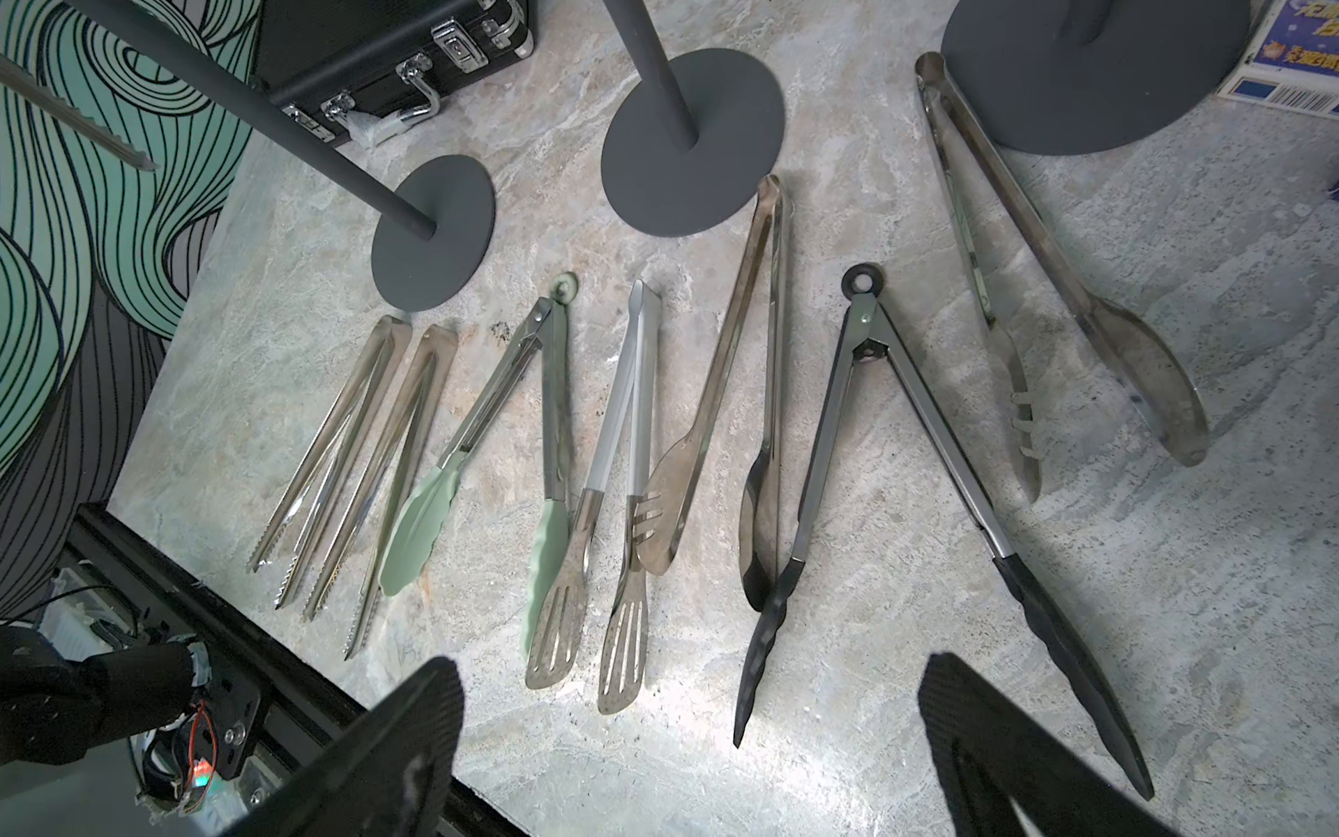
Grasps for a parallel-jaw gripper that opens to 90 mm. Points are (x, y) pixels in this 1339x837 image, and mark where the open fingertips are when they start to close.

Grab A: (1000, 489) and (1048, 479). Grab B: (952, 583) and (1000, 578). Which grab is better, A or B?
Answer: A

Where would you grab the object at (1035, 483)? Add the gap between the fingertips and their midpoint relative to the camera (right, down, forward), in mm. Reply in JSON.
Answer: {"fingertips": [[985, 466], [1050, 458]], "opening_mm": 29, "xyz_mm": [167, 23, 234]}

